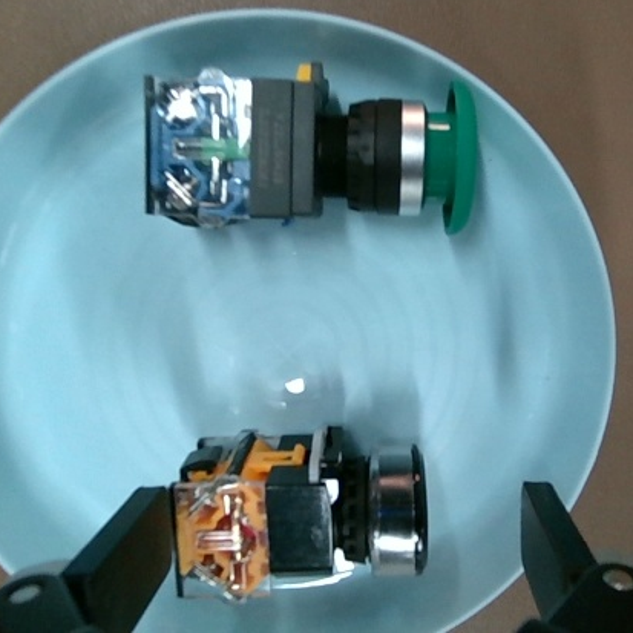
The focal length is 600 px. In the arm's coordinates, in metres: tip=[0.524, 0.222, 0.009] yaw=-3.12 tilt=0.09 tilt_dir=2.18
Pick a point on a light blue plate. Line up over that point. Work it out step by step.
Light blue plate: at (29, 341)
Going straight down, the gripper lands at: (349, 496)
Gap right in the picture ~ -0.090 m
Gap up in the picture ~ 0.042 m
Picture right, in the arm's axes = (cos(yaw), sin(yaw)) = (cos(-3.12), sin(-3.12)) = (-1.000, -0.022)
Picture up, in the arm's axes = (-sin(yaw), cos(yaw)) = (0.022, -1.000)
Move = gap right * picture right + gap up * picture up = -0.090 * (-1.000, -0.022) + 0.042 * (0.022, -1.000) = (0.091, -0.040) m
Target = tip + move = (0.524, 0.222) + (0.091, -0.040) = (0.615, 0.182) m
Distance to move = sqrt(0.091**2 + (-0.040)**2) = 0.099 m
Lined up before the move (within 0.02 m)? 0.099 >= 0.02, so no
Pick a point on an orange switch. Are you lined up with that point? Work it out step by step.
Orange switch: at (293, 517)
Going straight down, the gripper lands at: (349, 496)
Gap right in the picture ~ -0.014 m
Gap up in the picture ~ 0.001 m
Picture right, in the arm's axes = (cos(yaw), sin(yaw)) = (cos(-3.12), sin(-3.12)) = (-1.000, -0.022)
Picture up, in the arm's axes = (-sin(yaw), cos(yaw)) = (0.022, -1.000)
Move = gap right * picture right + gap up * picture up = -0.014 * (-1.000, -0.022) + 0.001 * (0.022, -1.000) = (0.014, -0.001) m
Target = tip + move = (0.524, 0.222) + (0.014, -0.001) = (0.538, 0.221) m
Distance to move = sqrt(0.014**2 + (-0.001)**2) = 0.014 m
Lined up (within 0.02 m)? 0.014 < 0.02, so yes
